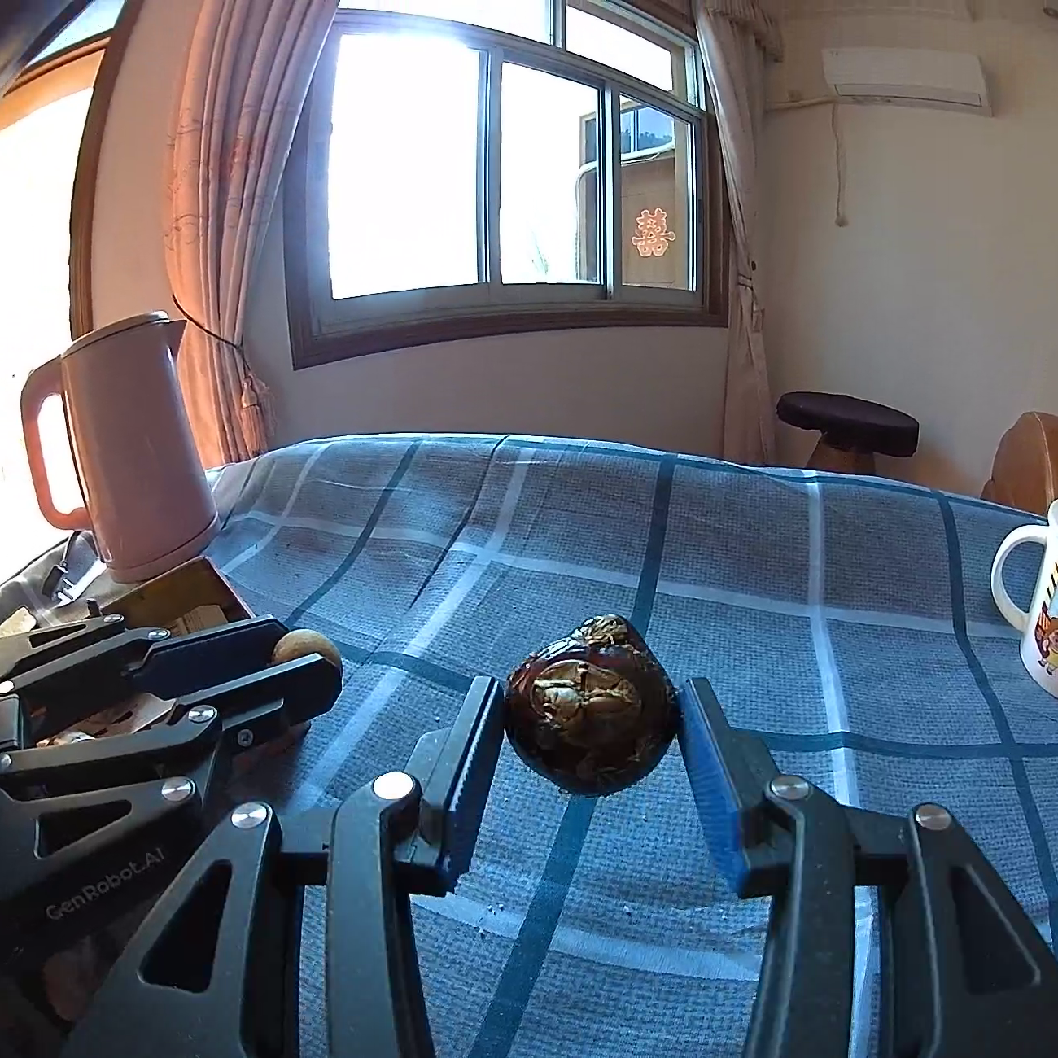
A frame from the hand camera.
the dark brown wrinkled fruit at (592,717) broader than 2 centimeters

Yes.

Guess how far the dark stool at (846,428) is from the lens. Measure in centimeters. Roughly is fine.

163 centimeters.

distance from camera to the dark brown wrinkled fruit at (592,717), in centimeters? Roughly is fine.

11 centimeters.

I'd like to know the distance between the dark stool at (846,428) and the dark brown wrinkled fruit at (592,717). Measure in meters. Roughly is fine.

1.88 meters.

